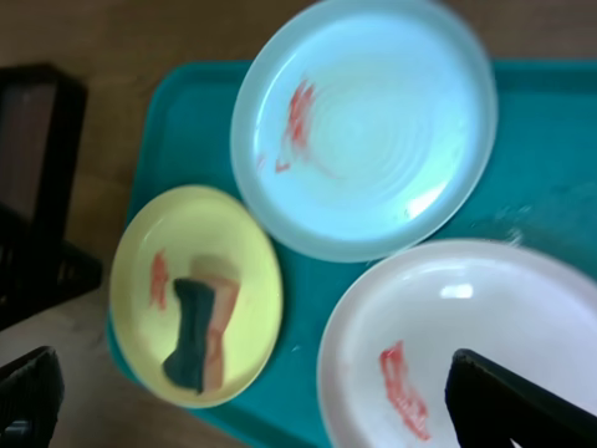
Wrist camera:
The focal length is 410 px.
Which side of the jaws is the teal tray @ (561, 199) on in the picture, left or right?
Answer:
Right
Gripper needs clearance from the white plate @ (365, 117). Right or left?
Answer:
Left
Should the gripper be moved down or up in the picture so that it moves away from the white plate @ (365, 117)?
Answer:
Down
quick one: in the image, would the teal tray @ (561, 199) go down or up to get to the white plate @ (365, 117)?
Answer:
Up
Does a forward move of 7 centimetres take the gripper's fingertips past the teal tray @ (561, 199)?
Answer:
No
